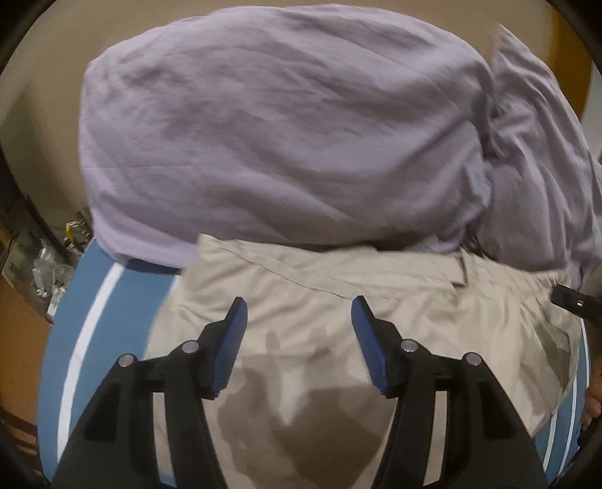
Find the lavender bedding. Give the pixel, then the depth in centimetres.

(282, 143), 19.1cm

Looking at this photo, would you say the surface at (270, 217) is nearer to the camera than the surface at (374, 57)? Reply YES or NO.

NO

